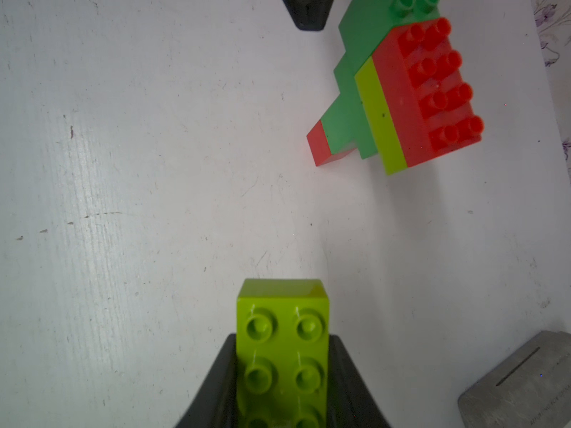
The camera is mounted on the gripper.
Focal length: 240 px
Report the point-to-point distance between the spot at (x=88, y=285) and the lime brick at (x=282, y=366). Roughly 195 millimeters
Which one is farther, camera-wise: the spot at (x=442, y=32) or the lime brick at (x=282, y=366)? The spot at (x=442, y=32)
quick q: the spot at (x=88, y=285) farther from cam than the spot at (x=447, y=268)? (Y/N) N
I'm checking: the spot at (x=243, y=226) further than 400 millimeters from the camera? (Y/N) N
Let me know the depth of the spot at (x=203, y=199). Roughly 220 millimeters
